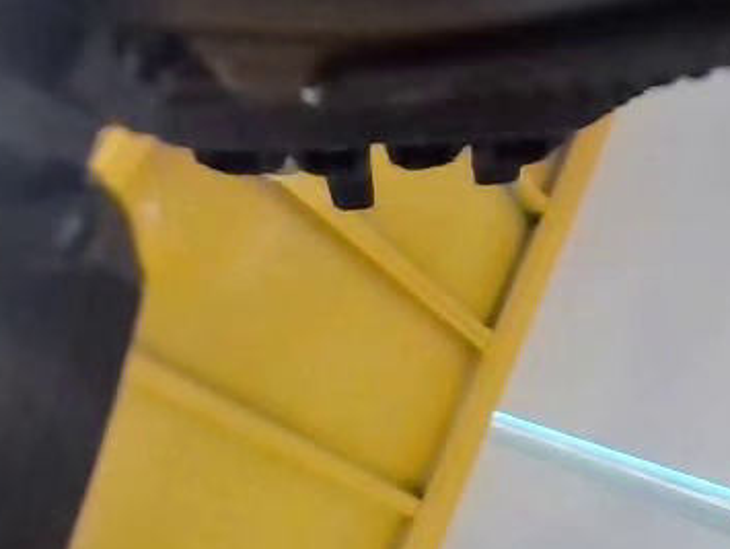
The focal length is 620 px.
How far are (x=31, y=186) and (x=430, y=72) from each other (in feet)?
0.134

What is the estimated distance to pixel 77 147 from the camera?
0.063 metres

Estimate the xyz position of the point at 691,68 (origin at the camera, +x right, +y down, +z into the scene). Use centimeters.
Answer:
(3.4, -2.1, 6.7)

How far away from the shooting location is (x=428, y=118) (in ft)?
0.219

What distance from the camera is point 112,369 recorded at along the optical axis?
0.253 ft

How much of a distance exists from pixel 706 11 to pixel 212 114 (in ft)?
0.156

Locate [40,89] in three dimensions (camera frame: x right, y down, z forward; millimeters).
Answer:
(-31, -17, 57)

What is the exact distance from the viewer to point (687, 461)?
741 mm

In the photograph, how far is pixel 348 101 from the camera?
6.3cm

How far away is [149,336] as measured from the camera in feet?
0.639

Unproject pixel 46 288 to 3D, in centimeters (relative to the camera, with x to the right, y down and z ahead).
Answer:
(-3.4, 0.2, 6.4)

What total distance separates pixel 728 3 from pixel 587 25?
13 millimetres

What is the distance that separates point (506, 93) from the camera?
0.216 ft

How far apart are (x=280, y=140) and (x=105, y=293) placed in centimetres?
2.7

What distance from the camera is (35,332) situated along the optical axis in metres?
0.064

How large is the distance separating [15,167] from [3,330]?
1.6cm

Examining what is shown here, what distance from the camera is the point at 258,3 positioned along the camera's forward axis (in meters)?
0.052

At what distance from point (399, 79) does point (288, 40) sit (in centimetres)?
1.2
